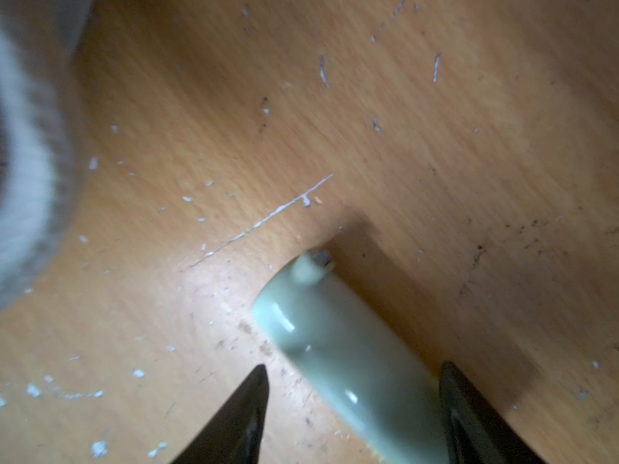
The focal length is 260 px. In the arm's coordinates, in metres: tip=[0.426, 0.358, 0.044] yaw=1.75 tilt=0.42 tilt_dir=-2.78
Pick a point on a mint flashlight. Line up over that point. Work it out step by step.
Mint flashlight: pixel (333, 341)
Going straight down, the gripper lands at: (349, 339)
Offset right in the picture ≈ -0.004 m
Offset up in the picture ≈ 0.014 m
Picture right, in the arm's axes = (cos(yaw), sin(yaw)) = (cos(1.75), sin(1.75)) = (-0.178, 0.984)
Picture up, in the arm's axes = (-sin(yaw), cos(yaw)) = (-0.984, -0.178)
Move = offset right * picture right + offset up * picture up = -0.004 * (-0.178, 0.984) + 0.014 * (-0.984, -0.178) = (-0.013, -0.006) m
New position = tip + move = (0.426, 0.358) + (-0.013, -0.006) = (0.413, 0.352) m
Length of the move = sqrt((-0.013)^2 + (-0.006)^2) = 0.014 m
Lined up to begin with (within 0.02 m)? 0.014 < 0.02, so yes
